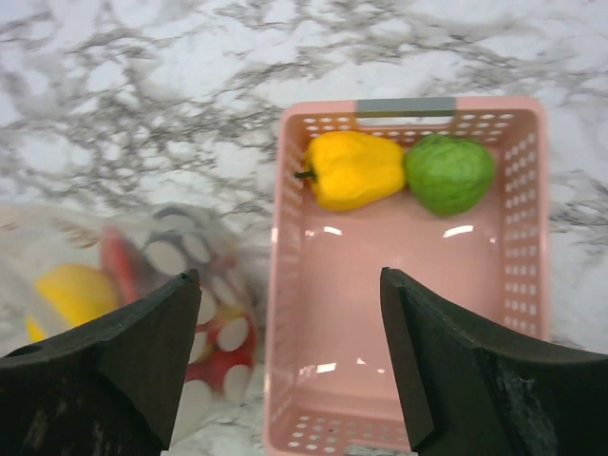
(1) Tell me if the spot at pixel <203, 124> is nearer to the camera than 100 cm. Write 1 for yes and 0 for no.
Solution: 1
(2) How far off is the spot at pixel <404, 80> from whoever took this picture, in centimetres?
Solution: 38.7 cm
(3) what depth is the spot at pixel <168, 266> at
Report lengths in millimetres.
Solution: 269 mm
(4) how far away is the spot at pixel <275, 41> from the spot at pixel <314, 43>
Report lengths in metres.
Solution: 0.045 m
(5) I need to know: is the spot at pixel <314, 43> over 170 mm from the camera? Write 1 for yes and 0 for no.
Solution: 1
